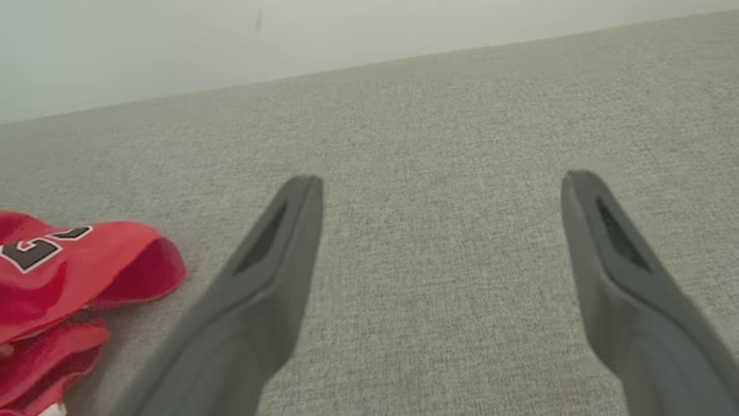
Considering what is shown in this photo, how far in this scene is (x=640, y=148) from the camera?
0.27 m

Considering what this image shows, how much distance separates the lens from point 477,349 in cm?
20.4

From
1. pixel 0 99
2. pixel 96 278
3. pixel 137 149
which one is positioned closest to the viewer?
pixel 96 278

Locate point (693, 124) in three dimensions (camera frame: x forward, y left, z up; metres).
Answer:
(0.282, -0.165, 0.042)

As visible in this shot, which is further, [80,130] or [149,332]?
[80,130]

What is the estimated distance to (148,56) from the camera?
61.6 centimetres

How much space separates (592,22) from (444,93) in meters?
0.29

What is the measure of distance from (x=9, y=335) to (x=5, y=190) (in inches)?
6.94

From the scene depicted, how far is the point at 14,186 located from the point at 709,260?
1.191ft

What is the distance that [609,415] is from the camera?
17.6 cm

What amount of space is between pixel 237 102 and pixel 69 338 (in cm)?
22.9

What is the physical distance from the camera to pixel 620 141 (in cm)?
28.0

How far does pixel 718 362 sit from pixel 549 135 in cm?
24.1

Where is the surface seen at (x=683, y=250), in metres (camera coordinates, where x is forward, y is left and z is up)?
(0.218, -0.122, -0.017)

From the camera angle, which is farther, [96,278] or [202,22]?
[202,22]

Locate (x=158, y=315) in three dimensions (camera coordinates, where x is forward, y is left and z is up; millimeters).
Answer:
(248, 80, -41)

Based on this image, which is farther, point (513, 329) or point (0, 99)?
point (0, 99)

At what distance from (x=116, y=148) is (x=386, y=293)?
231mm

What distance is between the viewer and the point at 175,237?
0.944 feet

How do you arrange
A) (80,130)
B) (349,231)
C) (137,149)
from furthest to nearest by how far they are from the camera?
(80,130) > (137,149) > (349,231)

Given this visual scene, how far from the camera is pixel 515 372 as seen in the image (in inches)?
7.65

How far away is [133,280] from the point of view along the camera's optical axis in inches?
9.50

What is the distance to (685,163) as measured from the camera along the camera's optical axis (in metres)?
0.26
